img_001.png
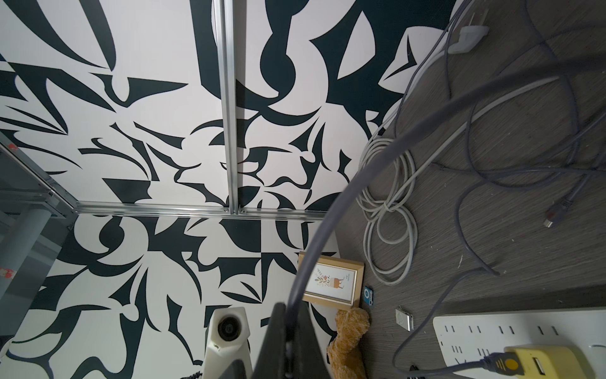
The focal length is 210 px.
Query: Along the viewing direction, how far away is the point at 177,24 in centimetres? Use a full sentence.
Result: The distance from the camera to the point at 177,24 is 36.9 cm.
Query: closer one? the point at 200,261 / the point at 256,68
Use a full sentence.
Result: Out of the point at 200,261 and the point at 256,68, closest to the camera is the point at 256,68.
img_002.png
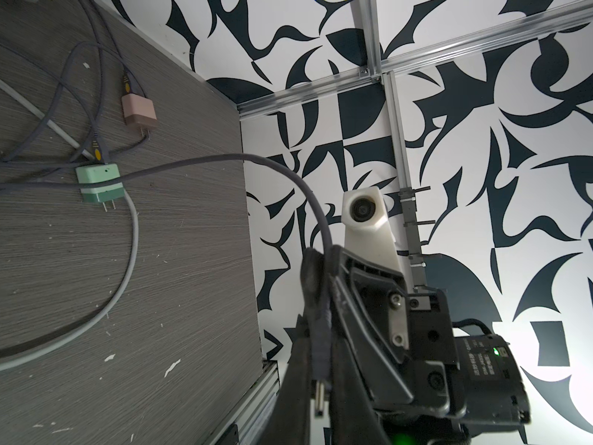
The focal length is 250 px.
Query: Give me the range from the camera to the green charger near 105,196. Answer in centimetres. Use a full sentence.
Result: The z-distance from the camera to the green charger near 105,196 is 35.7 cm.
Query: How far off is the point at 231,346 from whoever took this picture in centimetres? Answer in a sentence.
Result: The camera's distance to the point at 231,346 comes out to 60.8 cm.
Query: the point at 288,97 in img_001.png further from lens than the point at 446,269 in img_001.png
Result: yes
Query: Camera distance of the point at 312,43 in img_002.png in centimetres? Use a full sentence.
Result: Along the camera's viewing axis, the point at 312,43 in img_002.png is 58.1 cm out.
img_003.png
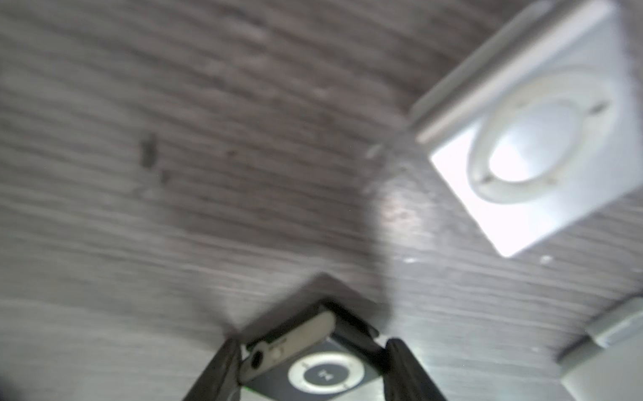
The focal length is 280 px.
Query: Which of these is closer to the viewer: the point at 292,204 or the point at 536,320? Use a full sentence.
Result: In this photo, of the point at 292,204 and the point at 536,320, the one closer to the camera is the point at 292,204.
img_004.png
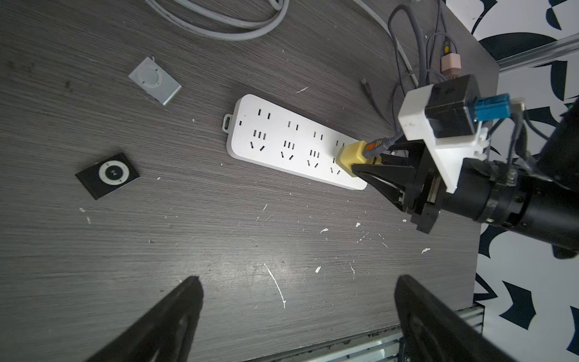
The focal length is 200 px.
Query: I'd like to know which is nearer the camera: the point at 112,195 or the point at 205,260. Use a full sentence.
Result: Weighing the point at 112,195 against the point at 205,260 for camera distance, the nearer is the point at 112,195.
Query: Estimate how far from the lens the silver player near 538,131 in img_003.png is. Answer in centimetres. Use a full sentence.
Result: From where the picture was taken, the silver player near 538,131 in img_003.png is about 4.8 cm away.
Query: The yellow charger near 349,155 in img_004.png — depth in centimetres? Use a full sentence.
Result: The yellow charger near 349,155 in img_004.png appears at a camera distance of 26.1 cm.
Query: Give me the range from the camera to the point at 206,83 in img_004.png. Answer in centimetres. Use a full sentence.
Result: Along the camera's viewing axis, the point at 206,83 in img_004.png is 24.2 cm out.
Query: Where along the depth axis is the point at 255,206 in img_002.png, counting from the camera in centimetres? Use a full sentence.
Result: Measured from the camera, the point at 255,206 in img_002.png is 79.4 cm away.
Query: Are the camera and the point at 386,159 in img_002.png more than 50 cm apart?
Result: yes
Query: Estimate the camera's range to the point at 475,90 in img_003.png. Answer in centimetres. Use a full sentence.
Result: The image puts the point at 475,90 in img_003.png at a depth of 4.4 cm.
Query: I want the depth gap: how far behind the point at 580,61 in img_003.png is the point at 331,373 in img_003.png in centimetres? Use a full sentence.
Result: The range offset of the point at 331,373 in img_003.png beyond the point at 580,61 in img_003.png is 4.1 cm.
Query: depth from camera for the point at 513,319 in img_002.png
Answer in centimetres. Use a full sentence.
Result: Seen from the camera, the point at 513,319 in img_002.png lies at a depth of 55.0 cm.
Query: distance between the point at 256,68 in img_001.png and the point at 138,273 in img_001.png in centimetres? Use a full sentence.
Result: The Euclidean distance from the point at 256,68 in img_001.png to the point at 138,273 in img_001.png measures 68.2 cm.
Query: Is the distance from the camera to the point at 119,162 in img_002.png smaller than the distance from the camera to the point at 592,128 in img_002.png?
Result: yes
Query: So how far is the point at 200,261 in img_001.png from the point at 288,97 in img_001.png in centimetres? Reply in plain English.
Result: Straight-line distance, the point at 200,261 in img_001.png to the point at 288,97 in img_001.png: 58.1 cm.
